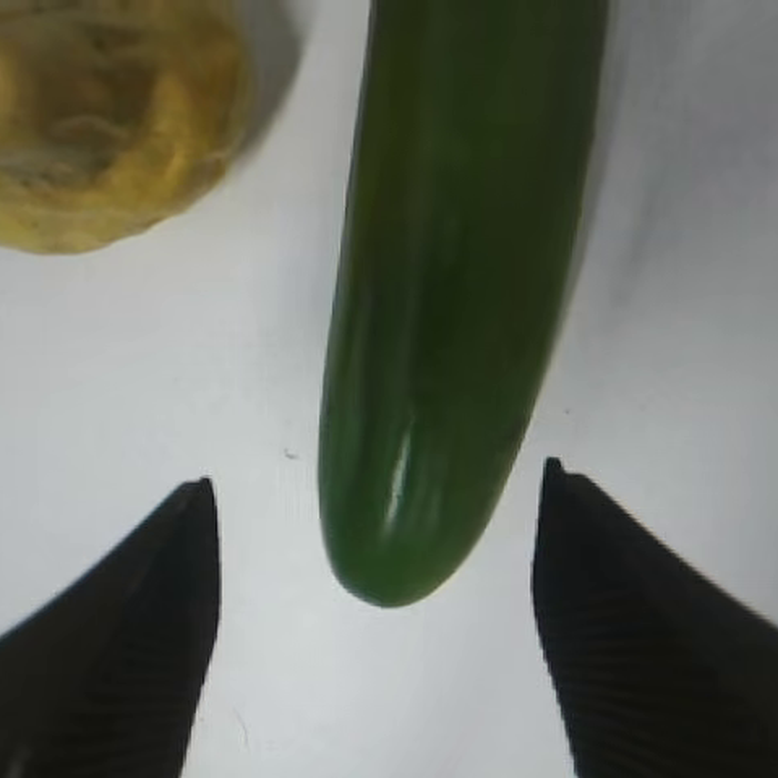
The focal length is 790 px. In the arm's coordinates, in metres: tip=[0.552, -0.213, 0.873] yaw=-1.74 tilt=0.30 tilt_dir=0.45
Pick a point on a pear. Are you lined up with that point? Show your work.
Pear: at (59, 114)
Going straight down, the gripper lands at: (408, 448)
Error right in the picture ≈ -0.050 m
Error up in the picture ≈ 0.061 m
Picture right, in the arm's axes = (cos(yaw), sin(yaw)) = (cos(-1.74), sin(-1.74)) = (-0.168, -0.986)
Picture up, in the arm's axes = (-sin(yaw), cos(yaw)) = (0.986, -0.168)
Move = error right × picture right + error up × picture up = -0.050 × (-0.168, -0.986) + 0.061 × (0.986, -0.168) = (0.069, 0.039) m
Target = tip + move = (0.552, -0.213) + (0.069, 0.039) = (0.621, -0.174) m
Length of the move = √(0.069² + 0.039²) = 0.079 m
Lined up (within 0.02 m)? 0.079 ≥ 0.02, so no
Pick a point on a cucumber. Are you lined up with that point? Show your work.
Cucumber: at (462, 243)
Going straight down, the gripper lands at: (408, 448)
Error right in the picture ≈ 0.010 m
Error up in the picture ≈ 0.041 m
Picture right, in the arm's axes = (cos(yaw), sin(yaw)) = (cos(-1.74), sin(-1.74)) = (-0.168, -0.986)
Picture up, in the arm's axes = (-sin(yaw), cos(yaw)) = (0.986, -0.168)
Move = error right × picture right + error up × picture up = 0.010 × (-0.168, -0.986) + 0.041 × (0.986, -0.168) = (0.039, -0.017) m
Target = tip + move = (0.552, -0.213) + (0.039, -0.017) = (0.591, -0.230) m
Length of the move = √(0.039² + (-0.017)²) = 0.043 m
Lined up (within 0.02 m)? 0.043 ≥ 0.02, so no
